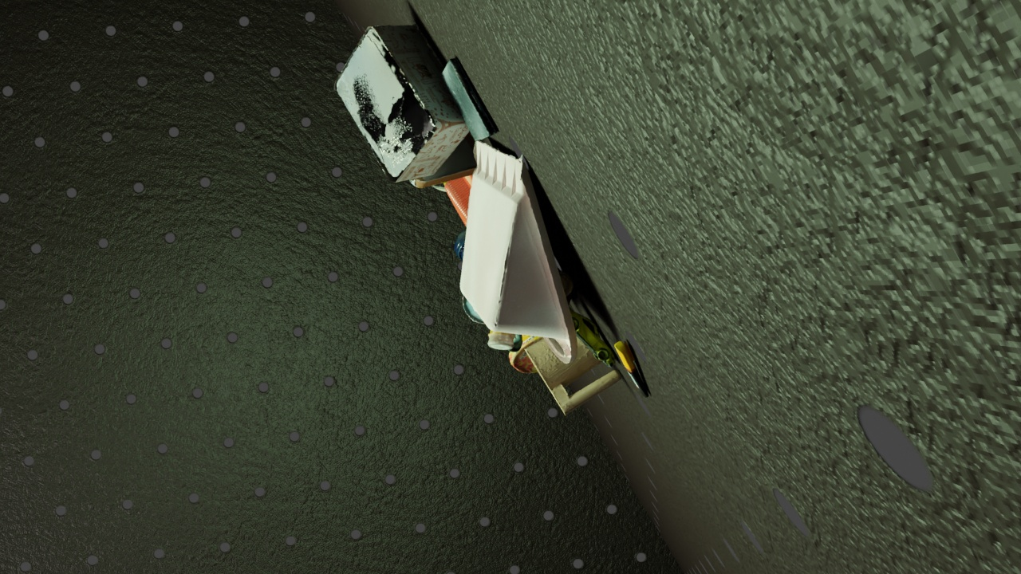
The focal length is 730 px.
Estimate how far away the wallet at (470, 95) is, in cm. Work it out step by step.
Edge pixels: (445, 64), (488, 138)
Real size ~ 10.4 cm
Apparent size = sqrt((488 - 445)**2 + (138 - 64)**2) = 86 px
Depth = focal length * real size / apparent size = 730 * 10.4 / 86 = 88.3 cm
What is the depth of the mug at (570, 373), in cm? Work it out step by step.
Edge pixels: (538, 339), (580, 406)
Real size ~ 12.0 cm
Apparent size = sqrt((580 - 538)**2 + (406 - 339)**2) = 79 px
Depth = focal length * real size / apparent size = 730 * 12.0 / 79 = 110.9 cm
